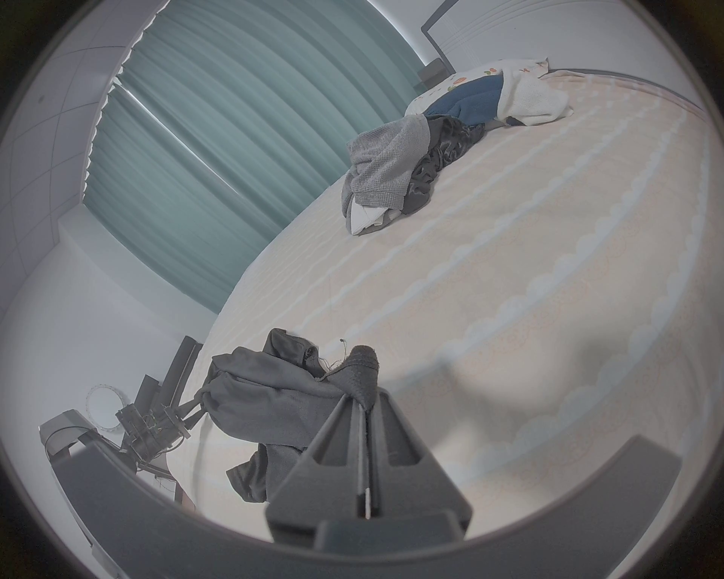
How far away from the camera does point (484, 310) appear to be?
0.439ft

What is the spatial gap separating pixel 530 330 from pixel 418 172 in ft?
0.95

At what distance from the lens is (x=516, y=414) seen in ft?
0.27

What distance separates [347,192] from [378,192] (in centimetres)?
14.9

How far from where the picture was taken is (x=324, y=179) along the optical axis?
1372mm

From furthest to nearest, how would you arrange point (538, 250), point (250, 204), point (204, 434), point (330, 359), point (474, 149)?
point (250, 204)
point (204, 434)
point (474, 149)
point (330, 359)
point (538, 250)

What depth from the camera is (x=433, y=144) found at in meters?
0.29

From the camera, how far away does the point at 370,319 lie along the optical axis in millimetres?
209

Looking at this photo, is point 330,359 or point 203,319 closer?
point 330,359

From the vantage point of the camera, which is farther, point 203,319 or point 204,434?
point 203,319

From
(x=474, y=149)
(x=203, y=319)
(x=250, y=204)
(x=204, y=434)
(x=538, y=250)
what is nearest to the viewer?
(x=538, y=250)

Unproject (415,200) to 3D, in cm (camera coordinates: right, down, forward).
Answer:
(8.1, -13.4, 27.1)

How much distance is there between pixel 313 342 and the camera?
0.25 metres

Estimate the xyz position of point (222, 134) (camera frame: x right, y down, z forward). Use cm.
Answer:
(-103.4, -116.3, 101.6)

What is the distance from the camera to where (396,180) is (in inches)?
10.34

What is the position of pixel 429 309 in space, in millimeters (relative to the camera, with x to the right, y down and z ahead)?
(61, 17, 168)

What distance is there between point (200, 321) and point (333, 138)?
2.52 m

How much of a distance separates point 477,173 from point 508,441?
313mm

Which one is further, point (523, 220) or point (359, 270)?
point (359, 270)

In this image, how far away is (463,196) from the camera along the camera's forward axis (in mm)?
226

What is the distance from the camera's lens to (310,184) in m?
1.39

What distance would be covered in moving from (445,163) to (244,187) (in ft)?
5.29

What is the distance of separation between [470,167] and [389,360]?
0.31 metres
